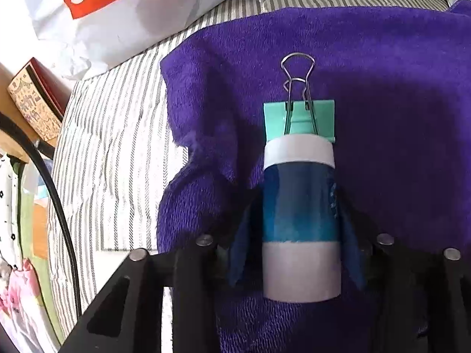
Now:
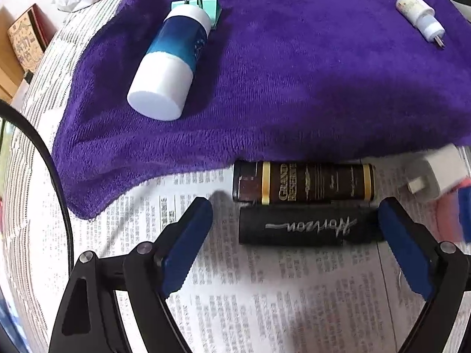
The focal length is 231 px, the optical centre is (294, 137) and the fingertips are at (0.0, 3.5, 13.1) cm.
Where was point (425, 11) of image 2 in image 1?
out of view
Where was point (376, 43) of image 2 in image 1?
out of view
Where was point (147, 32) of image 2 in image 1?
[239, 159]
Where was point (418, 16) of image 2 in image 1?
out of view
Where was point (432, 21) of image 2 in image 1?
out of view
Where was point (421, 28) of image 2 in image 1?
out of view
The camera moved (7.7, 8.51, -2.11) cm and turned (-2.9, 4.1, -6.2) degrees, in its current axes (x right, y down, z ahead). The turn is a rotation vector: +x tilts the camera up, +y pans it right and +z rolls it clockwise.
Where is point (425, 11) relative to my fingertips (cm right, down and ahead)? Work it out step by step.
Same point in image 1: out of view, so can't triangulate
Depth by eye ~ 17.2 cm
Right of the camera ~ 12.7 cm
Down from the camera ~ -12.3 cm
Offset = (right, down, depth) - fingertips = (12.7, -12.3, 17.2) - (0.0, 3.5, 13.1) = (12.7, -15.8, 4.1) cm
Would the fingertips close on that exact spot? no
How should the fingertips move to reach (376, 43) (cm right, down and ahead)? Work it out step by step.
Same point in image 1: out of view, so can't triangulate
Depth by eye ~ 17.5 cm
Right of the camera ~ 6.9 cm
Down from the camera ~ -8.0 cm
Offset = (right, down, depth) - fingertips = (6.9, -8.0, 17.5) - (0.0, 3.5, 13.1) = (6.9, -11.5, 4.4) cm
Would the fingertips close on that exact spot? no
